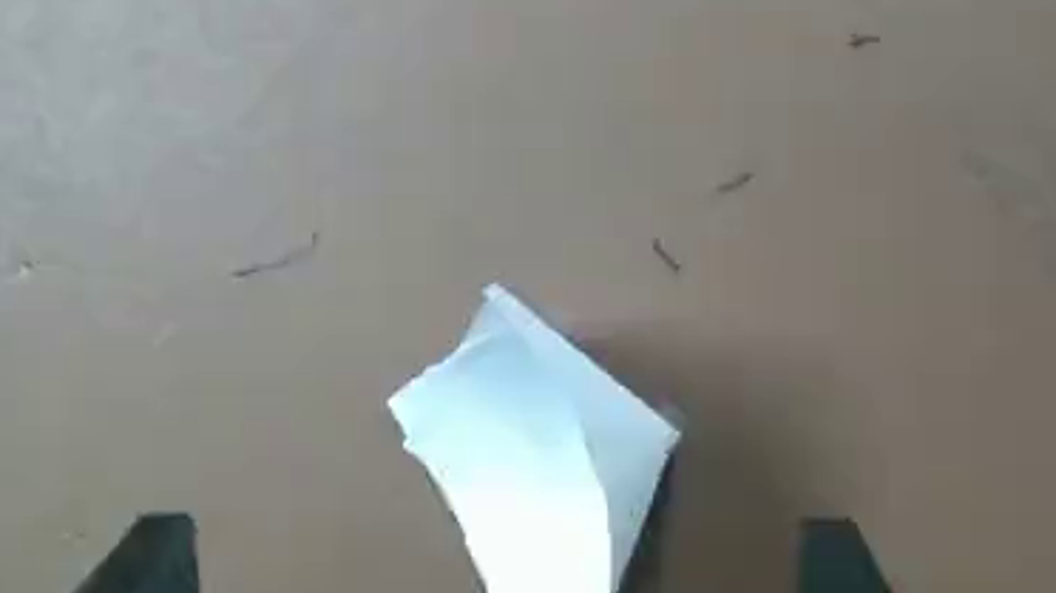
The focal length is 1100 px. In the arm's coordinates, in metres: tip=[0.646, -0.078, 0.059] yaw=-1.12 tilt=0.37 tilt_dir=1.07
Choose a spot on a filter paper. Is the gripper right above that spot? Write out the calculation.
Filter paper: pixel (546, 503)
Going straight down, the gripper lands at: (550, 511)
Error right in the image: about -0.002 m
Error up in the image: about 0.001 m
Image right, in the arm's axes = (cos(yaw), sin(yaw)) = (cos(-1.12), sin(-1.12)) = (0.436, -0.900)
Image up, in the arm's axes = (-sin(yaw), cos(yaw)) = (0.900, 0.436)
Move = error right * image right + error up * image up = -0.002 * (0.436, -0.900) + 0.001 * (0.900, 0.436) = (0.000, 0.002) m
Goal = tip + move = (0.646, -0.078) + (0.000, 0.002) = (0.646, -0.076) m
Length of the move = sqrt(0.000^2 + 0.002^2) = 0.002 m
Lined up (within 0.02 m)? 0.002 < 0.02, so yes
